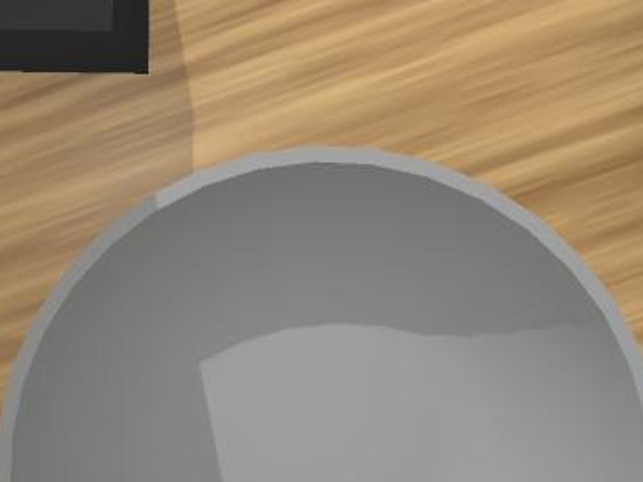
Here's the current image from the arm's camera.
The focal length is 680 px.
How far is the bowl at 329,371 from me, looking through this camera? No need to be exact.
153 millimeters
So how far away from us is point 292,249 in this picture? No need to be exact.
146 millimeters
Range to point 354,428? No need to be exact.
155 millimeters
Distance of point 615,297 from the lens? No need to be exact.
163 millimeters
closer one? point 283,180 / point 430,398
point 283,180
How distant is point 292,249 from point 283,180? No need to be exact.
21 millimeters
